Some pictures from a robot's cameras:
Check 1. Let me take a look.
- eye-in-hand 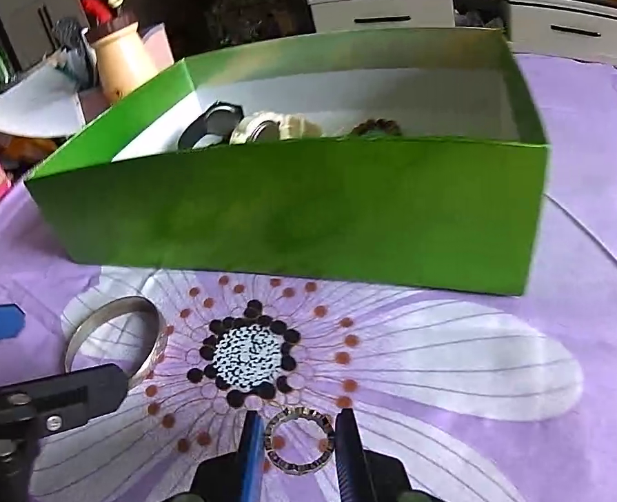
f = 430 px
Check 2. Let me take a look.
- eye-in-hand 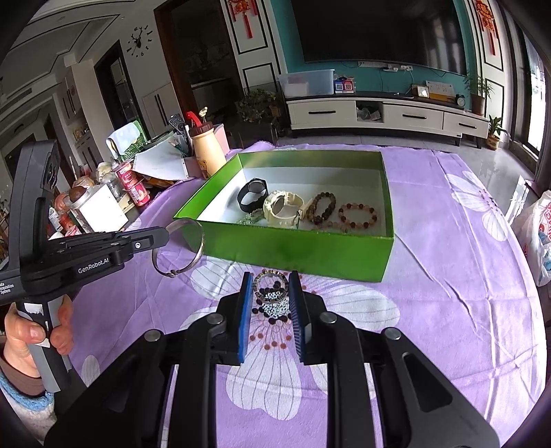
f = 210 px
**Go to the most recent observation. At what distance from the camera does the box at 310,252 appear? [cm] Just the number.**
22.0

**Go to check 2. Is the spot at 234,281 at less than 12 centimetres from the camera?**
no

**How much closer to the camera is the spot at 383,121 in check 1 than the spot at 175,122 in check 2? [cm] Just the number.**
27.2

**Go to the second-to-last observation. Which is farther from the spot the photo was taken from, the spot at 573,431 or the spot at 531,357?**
spot at 531,357

